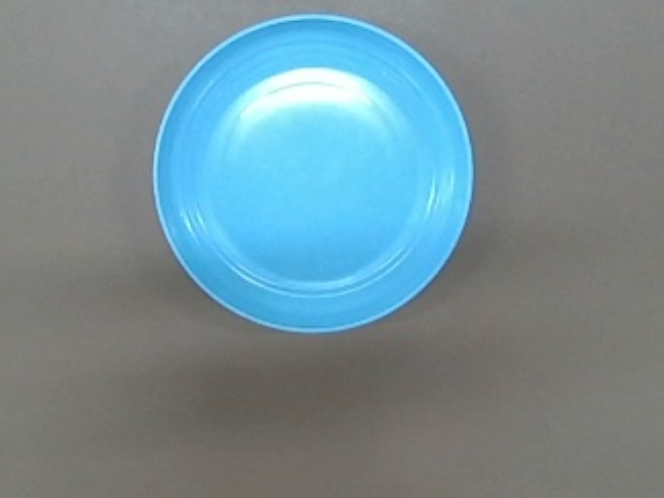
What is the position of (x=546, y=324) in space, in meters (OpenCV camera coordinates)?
(0.142, 0.050, 0.539)

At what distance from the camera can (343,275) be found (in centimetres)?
52.0

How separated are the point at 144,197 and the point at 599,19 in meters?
0.310

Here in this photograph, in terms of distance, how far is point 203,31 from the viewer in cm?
49.3

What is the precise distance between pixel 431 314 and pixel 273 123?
0.536 feet

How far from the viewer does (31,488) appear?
1.794 ft

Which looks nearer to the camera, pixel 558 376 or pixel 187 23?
pixel 187 23

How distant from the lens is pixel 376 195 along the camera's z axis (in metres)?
0.512

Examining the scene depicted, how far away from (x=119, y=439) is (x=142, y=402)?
0.031 metres

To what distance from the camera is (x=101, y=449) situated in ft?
1.783

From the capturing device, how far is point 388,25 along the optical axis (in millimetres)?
498

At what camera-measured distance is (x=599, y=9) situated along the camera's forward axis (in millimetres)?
501

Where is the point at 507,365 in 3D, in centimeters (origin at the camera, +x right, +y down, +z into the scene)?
(11.7, 7.8, 54.3)

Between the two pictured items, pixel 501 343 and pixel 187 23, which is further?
pixel 501 343

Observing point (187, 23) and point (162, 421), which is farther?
point (162, 421)

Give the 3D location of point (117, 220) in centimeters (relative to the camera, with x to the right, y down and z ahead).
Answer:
(-14.1, -1.9, 51.4)

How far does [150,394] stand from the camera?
0.537 metres

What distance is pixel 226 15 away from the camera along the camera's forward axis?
492 mm

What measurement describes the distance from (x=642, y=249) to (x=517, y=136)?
0.112 meters

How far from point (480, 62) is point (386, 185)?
0.320 ft

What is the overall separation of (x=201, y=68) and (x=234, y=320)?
0.547 ft
